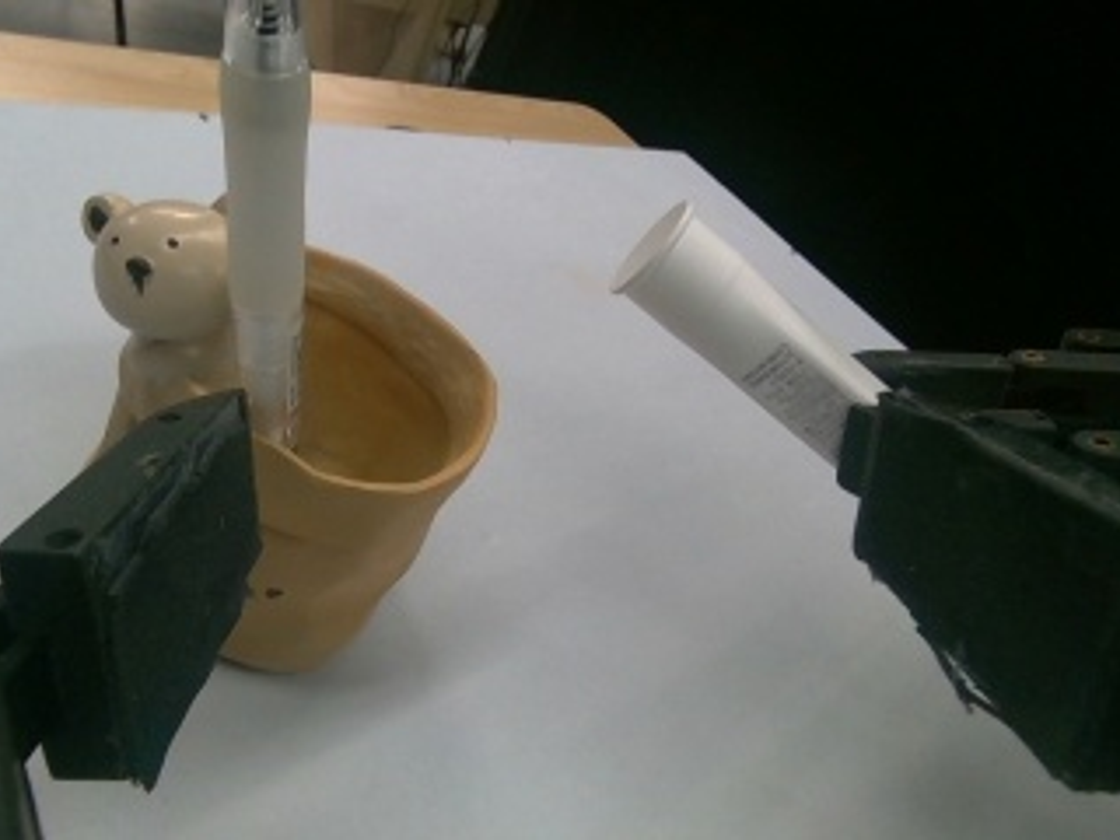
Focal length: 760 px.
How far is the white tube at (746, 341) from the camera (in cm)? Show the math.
True span ≈ 2.1 cm
Endpoints: (722, 371), (781, 298)
Span in the image = sqrt((781 - 722)^2 + (371 - 298)^2) = 94 px
Depth = focal length * true span / span in the image = 760 * 2.1 / 94 = 17.0 cm
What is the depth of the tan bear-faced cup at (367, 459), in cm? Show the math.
True span ≈ 9.2 cm
Endpoints: (310, 665), (413, 297)
Span in the image = sqrt((413 - 310)^2 + (665 - 297)^2) = 382 px
Depth = focal length * true span / span in the image = 760 * 9.2 / 382 = 18.3 cm
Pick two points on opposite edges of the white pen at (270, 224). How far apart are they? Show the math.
True span ≈ 1.0 cm
Endpoints: (229, 224), (302, 224)
Span in the image = 302 - 229 = 73 px
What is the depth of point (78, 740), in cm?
6.8
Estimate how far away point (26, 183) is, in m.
0.28
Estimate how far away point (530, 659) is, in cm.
22.3
